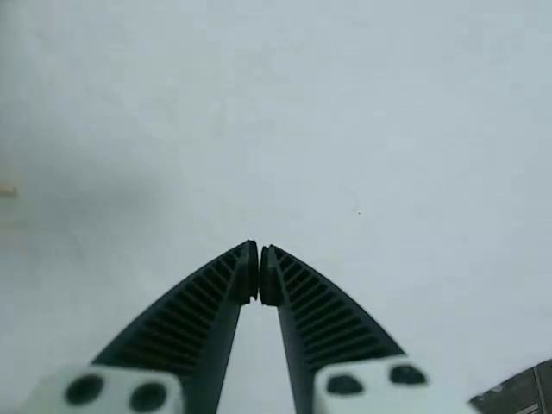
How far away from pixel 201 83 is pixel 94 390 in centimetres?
14.6

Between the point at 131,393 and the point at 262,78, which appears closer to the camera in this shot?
the point at 131,393

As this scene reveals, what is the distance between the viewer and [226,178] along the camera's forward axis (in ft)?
0.64

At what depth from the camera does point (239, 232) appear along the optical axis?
0.660ft

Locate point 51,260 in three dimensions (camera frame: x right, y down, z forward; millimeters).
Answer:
(-112, 26, 189)

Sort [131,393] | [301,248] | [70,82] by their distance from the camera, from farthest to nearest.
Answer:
[301,248] → [70,82] → [131,393]

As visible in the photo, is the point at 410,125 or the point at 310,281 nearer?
the point at 310,281

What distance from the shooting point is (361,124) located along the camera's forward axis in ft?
0.66

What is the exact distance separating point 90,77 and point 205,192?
73mm

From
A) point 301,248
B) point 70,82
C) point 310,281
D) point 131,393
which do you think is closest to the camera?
point 131,393

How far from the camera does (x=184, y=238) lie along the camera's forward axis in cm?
19.7

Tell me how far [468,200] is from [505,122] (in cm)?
4.7

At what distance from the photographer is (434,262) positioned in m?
0.22

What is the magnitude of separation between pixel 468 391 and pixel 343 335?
0.20 meters

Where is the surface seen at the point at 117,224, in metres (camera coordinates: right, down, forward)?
(-0.081, 0.009, 0.191)

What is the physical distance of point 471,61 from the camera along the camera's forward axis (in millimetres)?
204

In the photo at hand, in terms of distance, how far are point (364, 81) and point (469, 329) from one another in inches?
6.22

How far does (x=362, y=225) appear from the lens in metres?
0.21

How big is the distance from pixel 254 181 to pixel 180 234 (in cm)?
4.6

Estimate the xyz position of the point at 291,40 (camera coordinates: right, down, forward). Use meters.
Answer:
(0.004, -0.080, 0.188)

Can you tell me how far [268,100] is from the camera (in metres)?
0.19

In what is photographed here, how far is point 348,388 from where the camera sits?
0.08 m

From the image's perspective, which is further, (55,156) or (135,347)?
(55,156)
